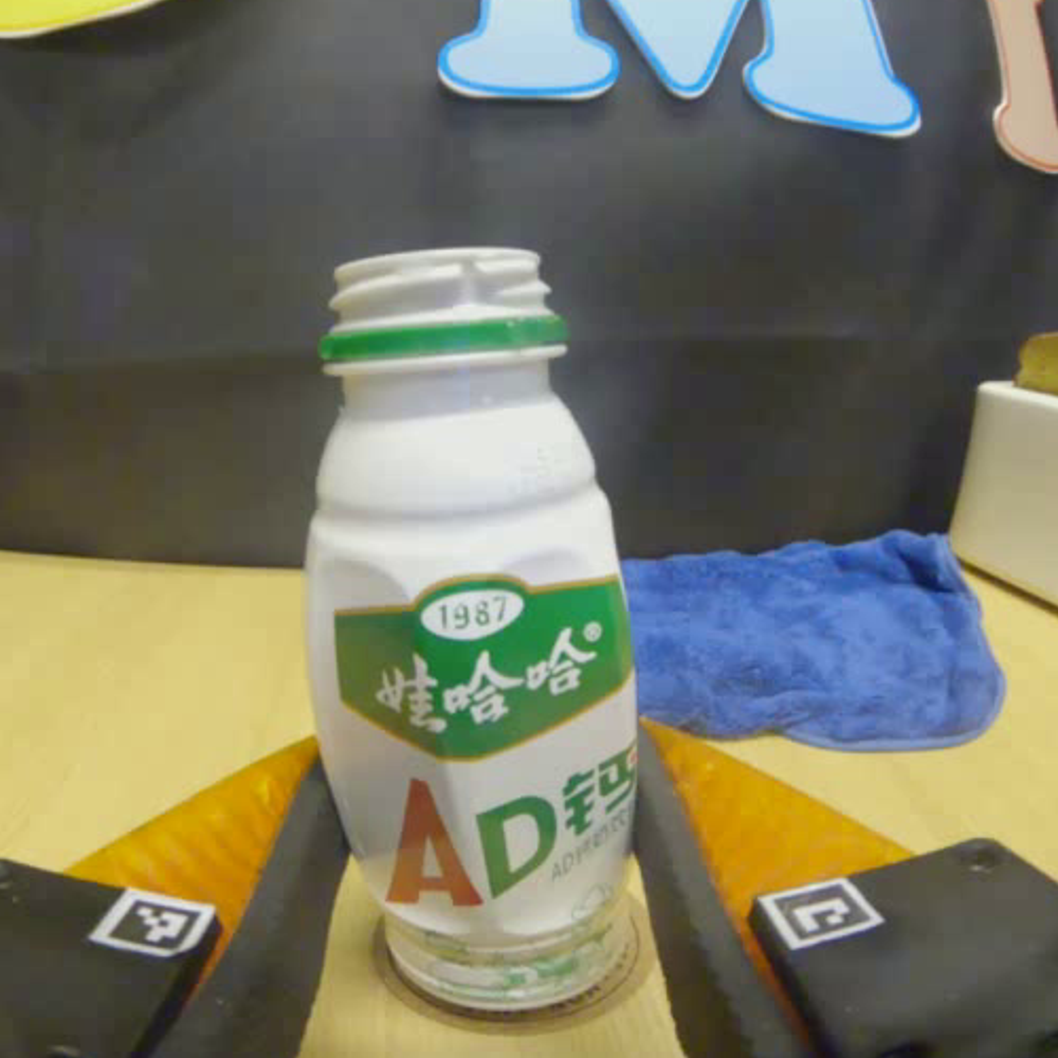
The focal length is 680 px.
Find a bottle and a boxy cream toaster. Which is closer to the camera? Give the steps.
Bottle: pixel (475, 676), depth ≈ 9.1 cm
Boxy cream toaster: pixel (1048, 538), depth ≈ 38.3 cm
Compare the depths: 9.1 < 38.3
Closer: bottle
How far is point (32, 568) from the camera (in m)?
0.485
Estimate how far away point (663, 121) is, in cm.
42.3
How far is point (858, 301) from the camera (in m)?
0.463
